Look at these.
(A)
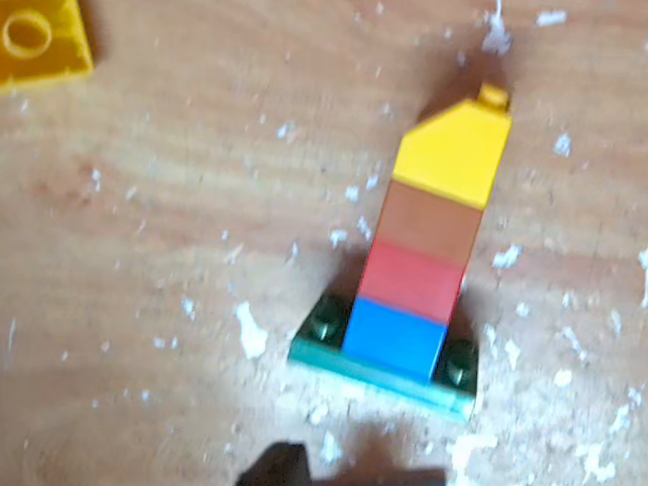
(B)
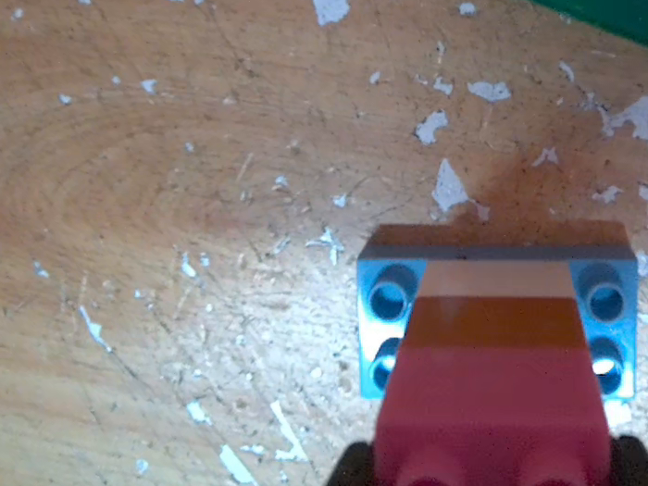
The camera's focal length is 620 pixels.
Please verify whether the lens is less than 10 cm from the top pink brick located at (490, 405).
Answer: Yes
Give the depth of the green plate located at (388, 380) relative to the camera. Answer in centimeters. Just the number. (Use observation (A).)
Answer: 21.9
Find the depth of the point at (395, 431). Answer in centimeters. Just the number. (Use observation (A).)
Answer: 26.1
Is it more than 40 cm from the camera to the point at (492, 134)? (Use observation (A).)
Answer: No
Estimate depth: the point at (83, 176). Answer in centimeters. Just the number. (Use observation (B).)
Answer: 17.0
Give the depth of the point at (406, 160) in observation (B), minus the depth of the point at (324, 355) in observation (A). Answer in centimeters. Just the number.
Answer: -7.8
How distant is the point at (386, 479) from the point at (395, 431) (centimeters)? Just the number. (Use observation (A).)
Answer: 1.9
